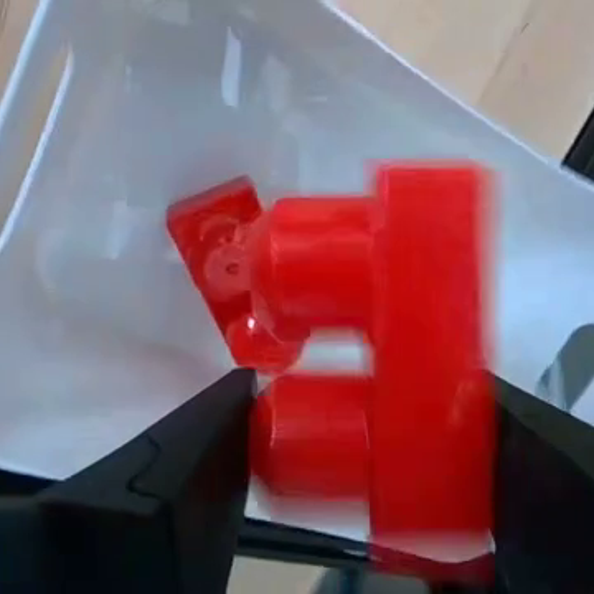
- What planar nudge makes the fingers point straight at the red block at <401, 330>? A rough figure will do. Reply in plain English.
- It needs 4 mm to the right and 23 mm up.
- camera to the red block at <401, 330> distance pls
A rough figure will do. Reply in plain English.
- Roughly 83 mm from the viewpoint.
